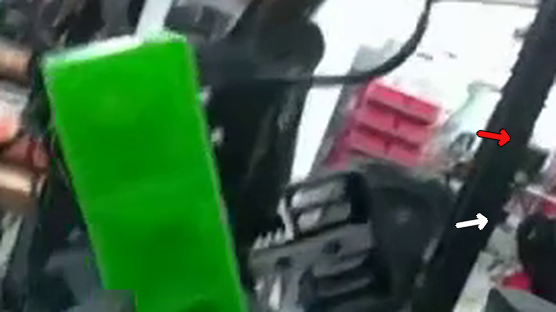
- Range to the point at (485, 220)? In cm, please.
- 65.2 centimetres
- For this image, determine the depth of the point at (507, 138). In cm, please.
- 64.2 centimetres
